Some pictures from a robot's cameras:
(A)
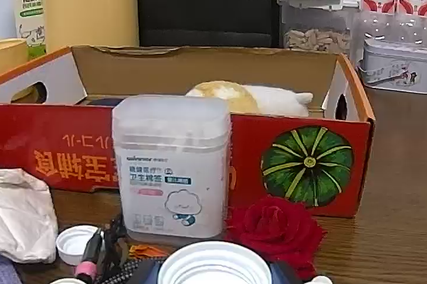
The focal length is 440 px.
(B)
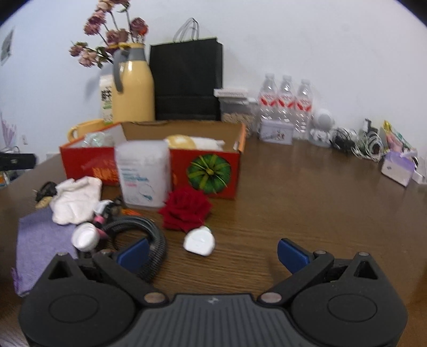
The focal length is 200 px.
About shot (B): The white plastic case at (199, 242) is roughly 3cm across.
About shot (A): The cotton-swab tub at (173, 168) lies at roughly 24cm from the camera.
